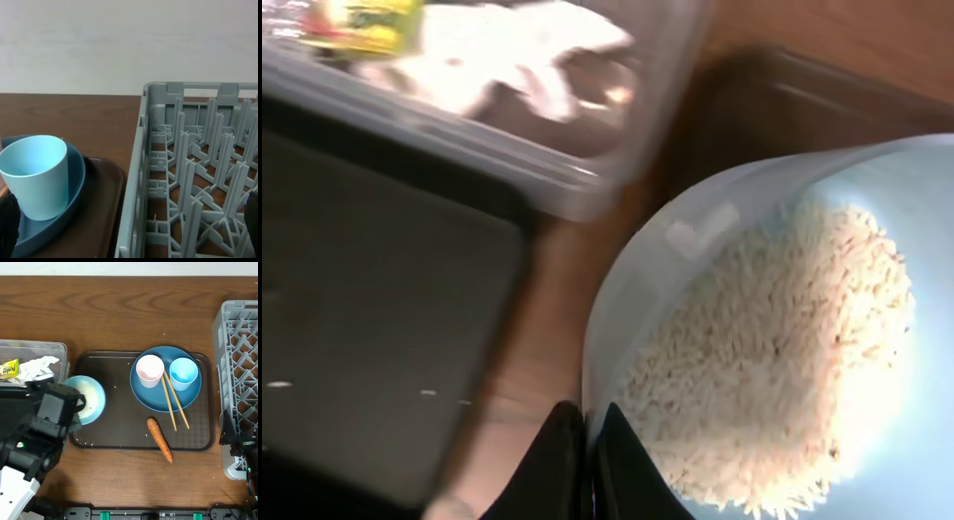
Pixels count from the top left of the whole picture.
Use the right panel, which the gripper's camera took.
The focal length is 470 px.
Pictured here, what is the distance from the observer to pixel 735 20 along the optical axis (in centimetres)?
30.6

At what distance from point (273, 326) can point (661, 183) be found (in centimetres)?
22.9

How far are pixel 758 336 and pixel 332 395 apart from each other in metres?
0.221

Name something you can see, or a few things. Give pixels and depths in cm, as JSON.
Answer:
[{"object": "black tray", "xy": [304, 289], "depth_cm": 24.7}, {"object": "white bowl", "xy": [924, 202], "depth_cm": 11.8}]

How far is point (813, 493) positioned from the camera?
13.5cm

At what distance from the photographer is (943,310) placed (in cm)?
13.1

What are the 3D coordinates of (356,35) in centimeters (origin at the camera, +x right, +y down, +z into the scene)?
(-15.1, -13.5, 27.1)

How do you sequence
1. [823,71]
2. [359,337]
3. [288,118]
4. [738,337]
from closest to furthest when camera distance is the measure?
1. [738,337]
2. [359,337]
3. [288,118]
4. [823,71]

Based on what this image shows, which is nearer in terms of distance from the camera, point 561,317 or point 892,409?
point 892,409

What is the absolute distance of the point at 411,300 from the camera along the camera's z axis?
25.0 cm

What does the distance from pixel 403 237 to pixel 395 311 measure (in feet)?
0.136

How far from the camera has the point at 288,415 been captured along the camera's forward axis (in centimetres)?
23.2

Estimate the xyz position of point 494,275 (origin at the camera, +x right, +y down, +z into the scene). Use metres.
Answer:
(-0.063, 0.008, 0.257)

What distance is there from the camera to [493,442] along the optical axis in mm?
240

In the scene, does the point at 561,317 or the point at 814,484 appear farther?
the point at 561,317

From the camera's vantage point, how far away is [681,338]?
12.2 centimetres

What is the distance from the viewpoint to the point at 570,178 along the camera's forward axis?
0.638ft

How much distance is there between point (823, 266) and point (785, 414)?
0.136ft
